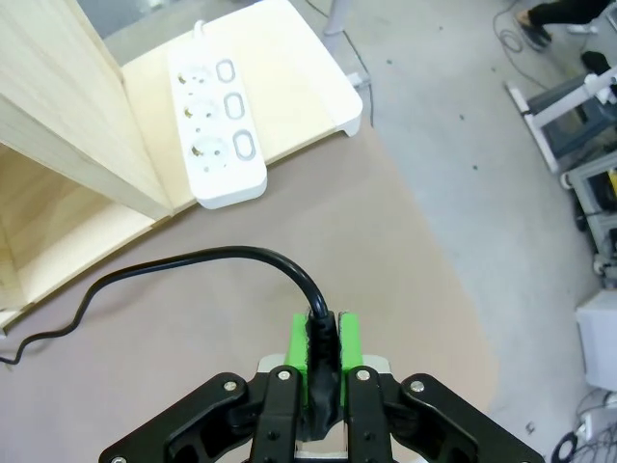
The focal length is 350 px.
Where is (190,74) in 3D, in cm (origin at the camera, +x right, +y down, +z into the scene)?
(-11.8, -16.3, 30.6)

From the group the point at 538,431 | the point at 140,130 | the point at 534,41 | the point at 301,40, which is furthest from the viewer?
the point at 534,41

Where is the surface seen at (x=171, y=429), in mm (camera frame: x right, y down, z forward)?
(-36, 50, 78)

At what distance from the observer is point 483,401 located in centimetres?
39.2

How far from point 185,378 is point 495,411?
4.664ft

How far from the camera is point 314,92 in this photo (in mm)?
354

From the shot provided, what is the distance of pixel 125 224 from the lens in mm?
303

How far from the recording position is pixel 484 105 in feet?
4.766

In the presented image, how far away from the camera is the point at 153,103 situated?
335 millimetres

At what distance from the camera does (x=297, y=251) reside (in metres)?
0.389

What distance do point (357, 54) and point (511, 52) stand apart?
3.130 feet

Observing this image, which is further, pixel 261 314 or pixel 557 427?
pixel 557 427

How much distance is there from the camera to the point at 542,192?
1423mm

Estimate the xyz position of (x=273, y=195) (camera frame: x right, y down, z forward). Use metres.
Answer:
(-0.041, -0.050, 0.393)

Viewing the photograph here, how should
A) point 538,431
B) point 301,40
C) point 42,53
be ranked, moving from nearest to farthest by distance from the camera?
point 42,53 → point 301,40 → point 538,431

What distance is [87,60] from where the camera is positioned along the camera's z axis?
0.208m

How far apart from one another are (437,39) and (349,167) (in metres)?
1.529

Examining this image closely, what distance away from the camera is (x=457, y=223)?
1353 millimetres

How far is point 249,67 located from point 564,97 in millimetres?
1534

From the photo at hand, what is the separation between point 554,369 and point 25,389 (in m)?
1.890

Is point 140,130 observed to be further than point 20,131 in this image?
Yes

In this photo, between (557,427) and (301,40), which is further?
(557,427)

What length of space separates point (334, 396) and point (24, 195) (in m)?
0.379
